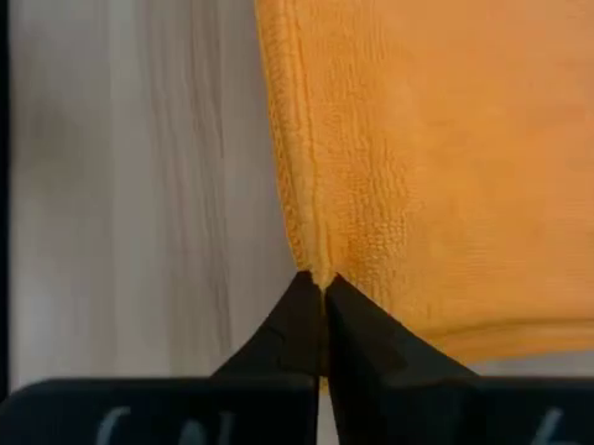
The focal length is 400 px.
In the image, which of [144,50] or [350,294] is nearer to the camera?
[350,294]

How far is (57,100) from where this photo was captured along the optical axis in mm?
167

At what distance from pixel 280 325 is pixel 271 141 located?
95 millimetres

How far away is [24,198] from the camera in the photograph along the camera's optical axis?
0.166 meters

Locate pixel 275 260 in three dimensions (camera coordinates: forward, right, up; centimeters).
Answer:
(15.2, -0.8, -1.4)

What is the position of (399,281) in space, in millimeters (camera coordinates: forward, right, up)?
(138, 35, -20)

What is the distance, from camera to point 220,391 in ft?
0.111

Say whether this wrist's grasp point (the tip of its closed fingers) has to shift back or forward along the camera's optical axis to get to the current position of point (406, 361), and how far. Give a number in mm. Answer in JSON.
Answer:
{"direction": "back", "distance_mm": 47}

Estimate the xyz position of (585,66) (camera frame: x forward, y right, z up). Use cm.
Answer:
(14.2, 10.2, 5.5)

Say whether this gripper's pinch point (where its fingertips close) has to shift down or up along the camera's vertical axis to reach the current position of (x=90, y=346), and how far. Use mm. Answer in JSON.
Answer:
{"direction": "down", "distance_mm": 31}

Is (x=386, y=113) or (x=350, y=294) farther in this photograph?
(x=386, y=113)

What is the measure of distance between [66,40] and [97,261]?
0.314 ft

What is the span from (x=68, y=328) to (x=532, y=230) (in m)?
0.181

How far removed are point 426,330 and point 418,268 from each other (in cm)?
2.1

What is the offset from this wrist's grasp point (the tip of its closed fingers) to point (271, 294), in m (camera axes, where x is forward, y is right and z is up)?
(0.042, -0.018, -0.008)

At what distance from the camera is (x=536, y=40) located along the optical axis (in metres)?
0.143

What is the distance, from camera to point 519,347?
13.8cm

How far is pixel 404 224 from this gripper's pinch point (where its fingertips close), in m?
0.046

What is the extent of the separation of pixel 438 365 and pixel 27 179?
176 millimetres

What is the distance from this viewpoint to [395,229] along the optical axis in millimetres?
139

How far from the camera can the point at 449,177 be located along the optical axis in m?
0.142

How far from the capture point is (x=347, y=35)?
149 millimetres

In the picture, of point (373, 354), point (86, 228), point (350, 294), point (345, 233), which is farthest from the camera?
point (86, 228)

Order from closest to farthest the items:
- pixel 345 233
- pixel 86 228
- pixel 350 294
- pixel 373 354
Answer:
pixel 373 354 → pixel 350 294 → pixel 345 233 → pixel 86 228

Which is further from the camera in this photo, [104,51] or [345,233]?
[104,51]

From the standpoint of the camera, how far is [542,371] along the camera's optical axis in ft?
0.458
